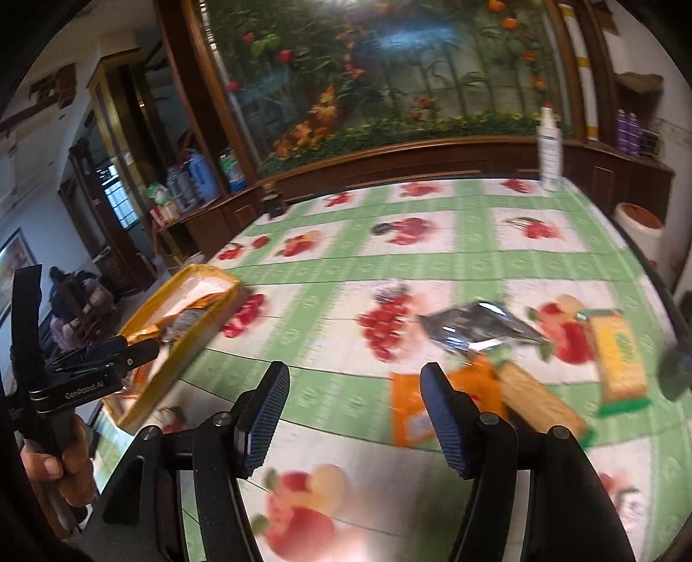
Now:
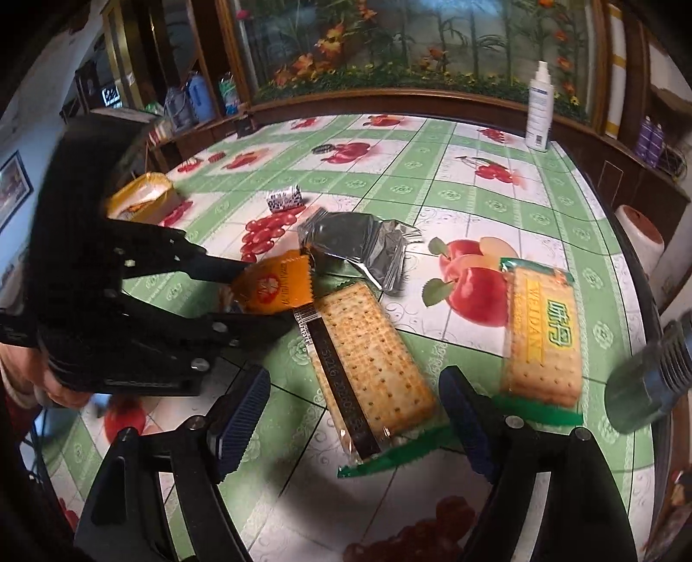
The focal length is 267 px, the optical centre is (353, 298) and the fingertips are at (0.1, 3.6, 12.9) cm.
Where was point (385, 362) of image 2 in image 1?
[550, 410]
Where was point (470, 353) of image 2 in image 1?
[581, 386]
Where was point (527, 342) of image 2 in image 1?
[612, 367]
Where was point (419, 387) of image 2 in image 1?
[573, 418]
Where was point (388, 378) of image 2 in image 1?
[557, 419]
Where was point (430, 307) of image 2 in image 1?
[549, 363]
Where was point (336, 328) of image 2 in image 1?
[515, 402]
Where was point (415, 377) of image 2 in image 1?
[568, 412]
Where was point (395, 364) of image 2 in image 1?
[555, 409]
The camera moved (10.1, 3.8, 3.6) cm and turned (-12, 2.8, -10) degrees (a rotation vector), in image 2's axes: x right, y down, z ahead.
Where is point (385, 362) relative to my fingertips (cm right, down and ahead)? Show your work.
Match in image 1: (550, 410)
Lens distortion: too large to triangulate
Estimated depth ~ 12.3 cm
Right of the camera = (x - centre x) * depth / focal length = (385 - 353) * 12.3 / 267 = 1.5 cm
Down from the camera = (y - centre y) * depth / focal length = (362 - 298) * 12.3 / 267 = 2.9 cm
From the fingertips = (right, down, depth) - fingertips = (1.5, 2.9, 12.3) - (0.1, 3.6, 12.9) = (1.4, -0.7, -0.6) cm
Between the fingers? yes
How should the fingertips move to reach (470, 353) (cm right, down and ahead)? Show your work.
Match in image 1: (581, 386)
Lens distortion: too large to triangulate
Estimated depth ~ 13.8 cm
Right of the camera ~ 6.6 cm
Down from the camera ~ 3.1 cm
From the fingertips = (right, down, depth) - fingertips = (6.6, 3.1, 13.8) - (0.1, 3.6, 12.9) = (6.5, -0.5, 0.9) cm
Between the fingers? no
